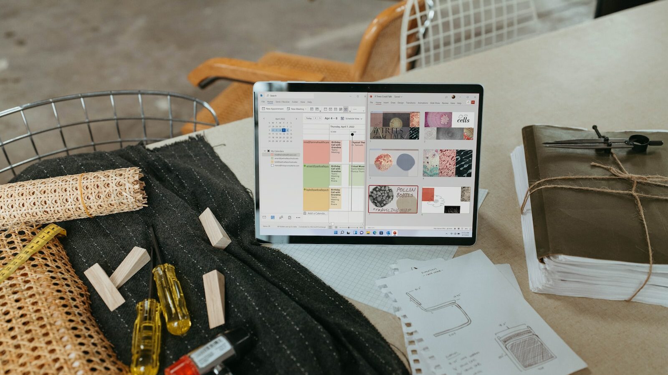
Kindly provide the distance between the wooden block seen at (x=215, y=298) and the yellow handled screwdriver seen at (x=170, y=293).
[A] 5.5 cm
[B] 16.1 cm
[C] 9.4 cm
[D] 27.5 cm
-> [A]
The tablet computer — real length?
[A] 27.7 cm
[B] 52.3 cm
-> [A]
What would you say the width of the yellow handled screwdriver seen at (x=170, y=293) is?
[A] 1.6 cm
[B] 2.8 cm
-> [B]
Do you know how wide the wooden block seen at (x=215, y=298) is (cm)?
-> 2.1 cm
